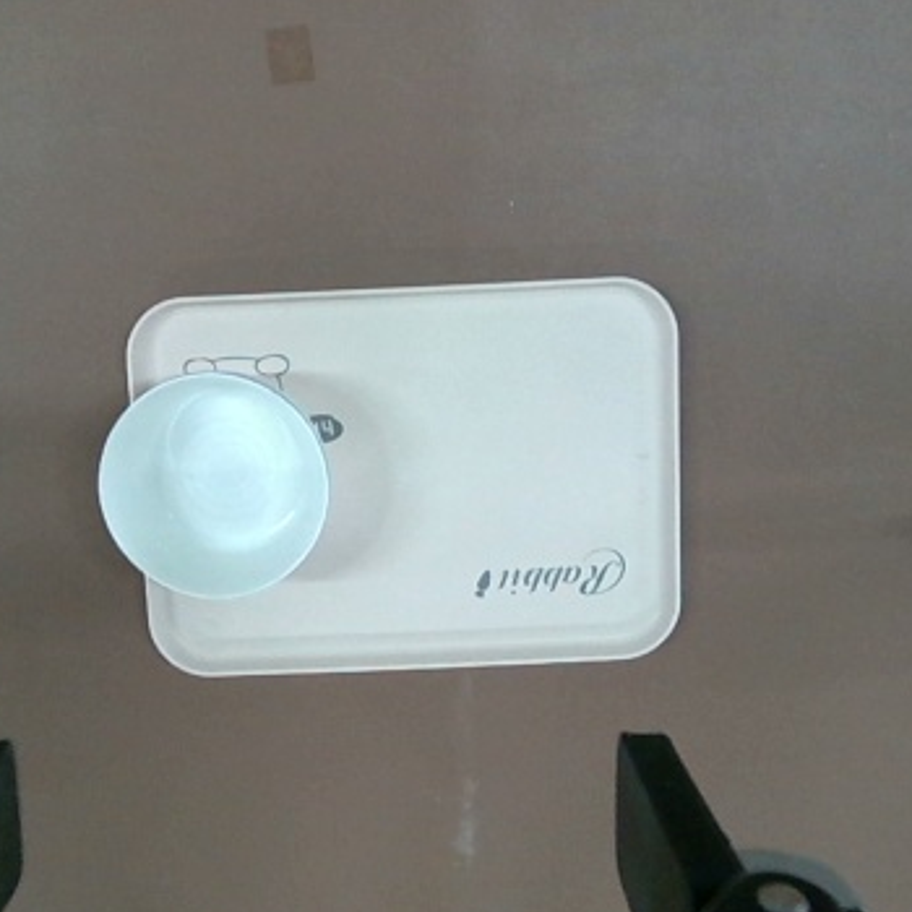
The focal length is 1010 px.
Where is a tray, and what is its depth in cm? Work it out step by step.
Position in the image: (496, 420)
Edge pixels: (399, 290), (417, 665)
Apparent size = √((417 − 399)² + (665 − 290)²) = 375 px
Physical size ≈ 21.9 cm
Depth = focal length × physical size ÷ apparent size = 1010 × 21.9 ÷ 375 = 59.0 cm
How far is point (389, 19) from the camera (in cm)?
54.6
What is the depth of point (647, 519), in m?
0.58
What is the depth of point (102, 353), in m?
0.57
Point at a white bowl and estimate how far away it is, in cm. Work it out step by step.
Position in the image: (212, 465)
Edge pixels: (100, 485), (327, 485)
Apparent size = 327 − 100 = 227 px
Physical size ≈ 11.8 cm
Depth = focal length × physical size ÷ apparent size = 1010 × 11.8 ÷ 227 = 52.5 cm
